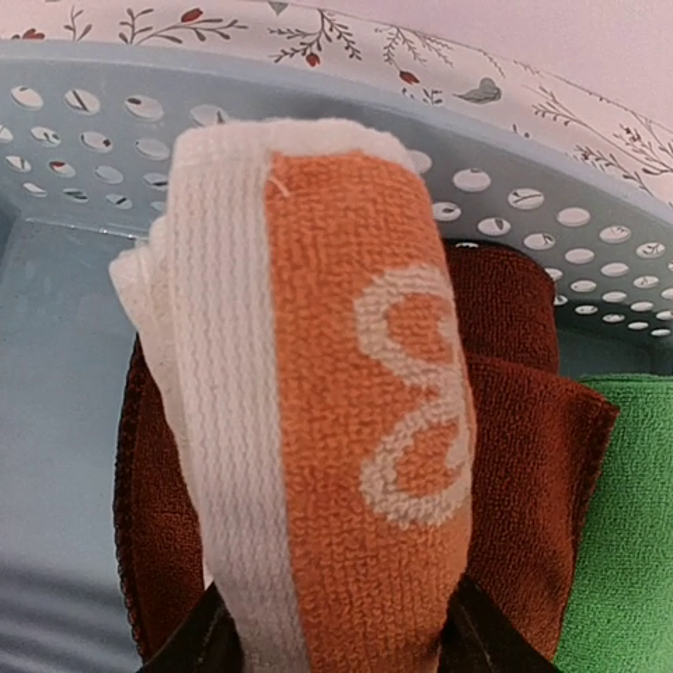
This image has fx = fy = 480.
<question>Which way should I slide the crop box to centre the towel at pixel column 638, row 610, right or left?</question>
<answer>Right.</answer>
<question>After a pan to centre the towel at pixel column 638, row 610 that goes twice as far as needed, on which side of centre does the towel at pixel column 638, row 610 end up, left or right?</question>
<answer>Left.</answer>
